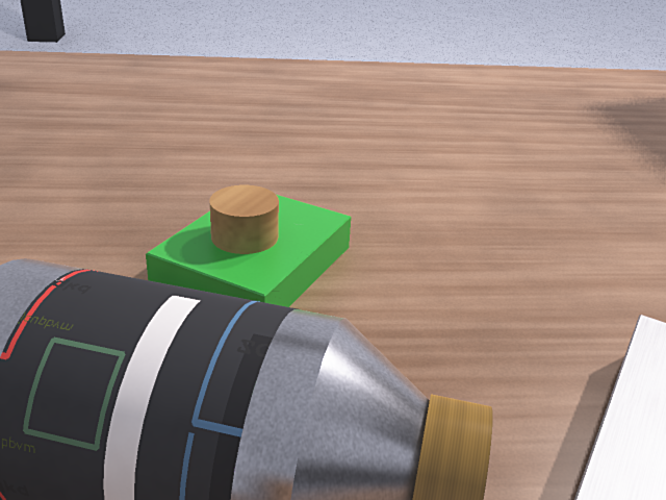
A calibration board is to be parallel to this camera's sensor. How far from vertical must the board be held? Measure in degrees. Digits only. 31
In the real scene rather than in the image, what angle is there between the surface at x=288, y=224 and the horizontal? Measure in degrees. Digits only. 0
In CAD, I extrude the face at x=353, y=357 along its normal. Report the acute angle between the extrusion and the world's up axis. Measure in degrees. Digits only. 33
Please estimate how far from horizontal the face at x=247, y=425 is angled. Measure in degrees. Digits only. 44
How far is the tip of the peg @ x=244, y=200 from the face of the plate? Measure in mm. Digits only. 15
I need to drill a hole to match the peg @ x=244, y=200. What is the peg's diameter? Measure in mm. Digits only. 24
